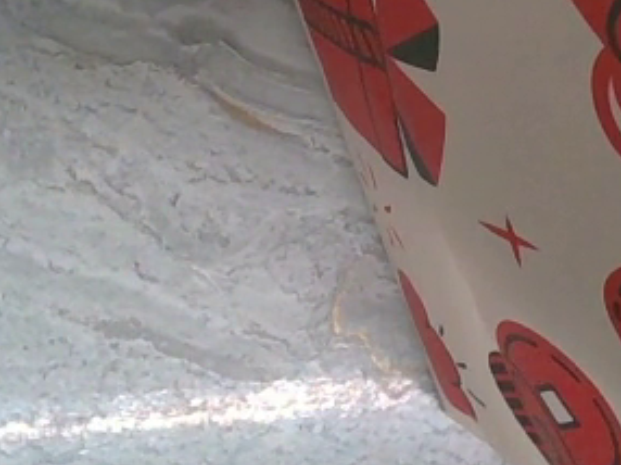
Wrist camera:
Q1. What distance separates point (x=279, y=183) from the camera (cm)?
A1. 20.4 centimeters

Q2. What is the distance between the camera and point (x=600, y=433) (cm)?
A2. 14.1 centimeters

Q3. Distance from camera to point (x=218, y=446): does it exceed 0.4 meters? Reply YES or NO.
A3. NO

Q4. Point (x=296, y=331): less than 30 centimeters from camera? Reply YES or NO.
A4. YES

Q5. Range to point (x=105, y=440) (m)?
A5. 0.204 meters

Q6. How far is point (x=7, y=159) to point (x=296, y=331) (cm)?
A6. 7.9 centimeters

